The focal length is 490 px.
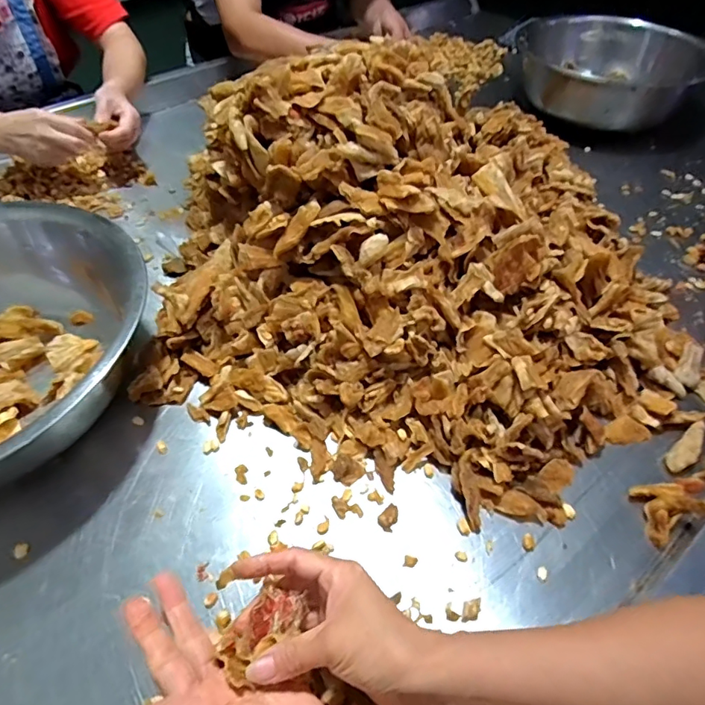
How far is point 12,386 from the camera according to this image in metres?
0.470

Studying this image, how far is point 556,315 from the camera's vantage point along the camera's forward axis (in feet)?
1.495

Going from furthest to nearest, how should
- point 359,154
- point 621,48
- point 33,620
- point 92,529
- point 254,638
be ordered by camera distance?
point 621,48 > point 359,154 > point 92,529 > point 33,620 > point 254,638

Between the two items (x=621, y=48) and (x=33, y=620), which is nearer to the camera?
(x=33, y=620)

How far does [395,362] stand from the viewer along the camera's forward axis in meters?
0.465

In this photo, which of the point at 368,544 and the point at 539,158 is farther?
the point at 539,158

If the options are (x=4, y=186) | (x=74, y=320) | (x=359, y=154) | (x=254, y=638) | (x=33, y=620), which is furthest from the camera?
(x=4, y=186)

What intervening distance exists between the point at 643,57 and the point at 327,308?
2.408ft

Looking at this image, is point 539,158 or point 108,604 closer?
point 108,604

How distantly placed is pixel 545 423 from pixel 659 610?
0.587 ft

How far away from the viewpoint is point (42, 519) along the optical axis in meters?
0.434

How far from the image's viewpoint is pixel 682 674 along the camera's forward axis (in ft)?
0.762

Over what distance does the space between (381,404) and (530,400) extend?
0.131m

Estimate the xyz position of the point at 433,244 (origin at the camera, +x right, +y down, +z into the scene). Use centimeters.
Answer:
(7.9, -10.5, 48.6)

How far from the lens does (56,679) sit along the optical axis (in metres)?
0.333

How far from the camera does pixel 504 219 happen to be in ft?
1.670

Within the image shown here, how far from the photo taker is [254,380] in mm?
474

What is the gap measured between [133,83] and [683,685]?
0.905m

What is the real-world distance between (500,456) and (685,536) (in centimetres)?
15.7

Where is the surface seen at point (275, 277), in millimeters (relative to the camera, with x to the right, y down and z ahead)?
(-77, -75, 501)

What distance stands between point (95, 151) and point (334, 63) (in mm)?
413

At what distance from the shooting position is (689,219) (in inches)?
26.21

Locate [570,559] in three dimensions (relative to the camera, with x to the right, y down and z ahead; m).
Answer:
(0.171, 0.162, 0.378)
